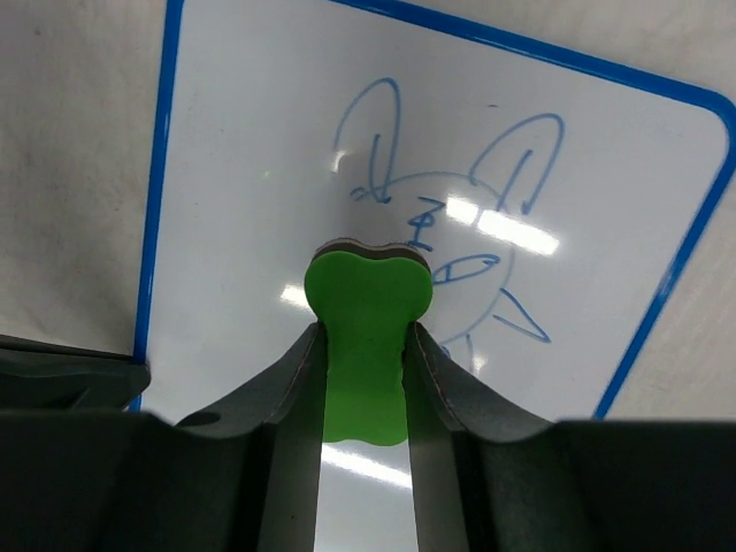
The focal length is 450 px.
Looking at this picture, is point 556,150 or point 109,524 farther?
point 556,150

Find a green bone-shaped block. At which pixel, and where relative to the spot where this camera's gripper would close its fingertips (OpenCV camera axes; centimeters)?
[366, 308], offset (0.0, -0.9, -0.4)

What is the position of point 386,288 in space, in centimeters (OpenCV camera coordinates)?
(0.6, 0.2, 14.5)

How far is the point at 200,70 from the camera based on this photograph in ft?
0.57

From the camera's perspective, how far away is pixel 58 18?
0.555 feet

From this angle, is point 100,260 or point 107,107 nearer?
point 107,107

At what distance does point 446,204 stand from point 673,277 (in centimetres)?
10.3

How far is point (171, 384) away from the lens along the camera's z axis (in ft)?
0.72

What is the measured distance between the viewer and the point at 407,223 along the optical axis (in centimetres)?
18.8

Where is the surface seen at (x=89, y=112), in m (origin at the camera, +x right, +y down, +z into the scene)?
(-0.112, -0.068, 0.177)

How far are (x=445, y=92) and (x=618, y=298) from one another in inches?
4.45

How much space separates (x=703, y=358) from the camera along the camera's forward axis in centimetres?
19.7

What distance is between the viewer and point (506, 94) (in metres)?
0.17

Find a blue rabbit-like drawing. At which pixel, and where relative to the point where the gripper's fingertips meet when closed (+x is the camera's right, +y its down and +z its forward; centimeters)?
(460, 220), offset (3.9, -4.3, 3.6)

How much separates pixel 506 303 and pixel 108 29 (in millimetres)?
193

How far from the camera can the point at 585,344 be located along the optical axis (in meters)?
0.20

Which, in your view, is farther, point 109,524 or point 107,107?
point 107,107

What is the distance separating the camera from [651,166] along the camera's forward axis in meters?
0.17

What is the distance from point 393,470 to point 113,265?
0.543ft
